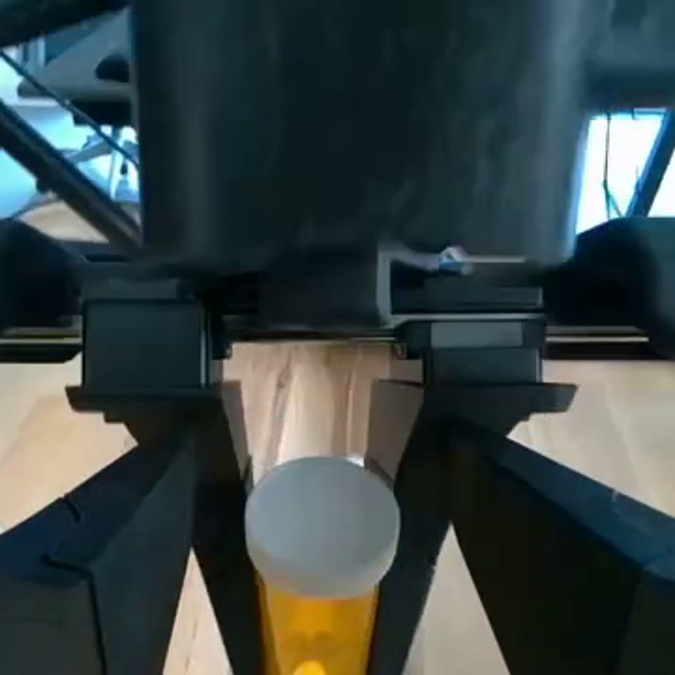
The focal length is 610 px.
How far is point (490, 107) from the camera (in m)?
0.069
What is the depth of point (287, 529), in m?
0.099
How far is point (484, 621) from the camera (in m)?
0.301
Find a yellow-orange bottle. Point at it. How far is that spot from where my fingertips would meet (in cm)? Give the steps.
Where the fingertips would meet: at (329, 441), depth ≈ 10.9 cm
Yellow-orange bottle: at (323, 514), depth ≈ 10.1 cm
Forward = object depth - fingertip depth = 10.1 - 10.9 = -0.8 cm
Right of the fingertips ≈ -0.2 cm
Down from the fingertips ≈ 1.1 cm
Straight-line distance = √(forward² + right² + down²) = √((-0.8)² + (-0.2)² + 1.1²) = 1.4 cm
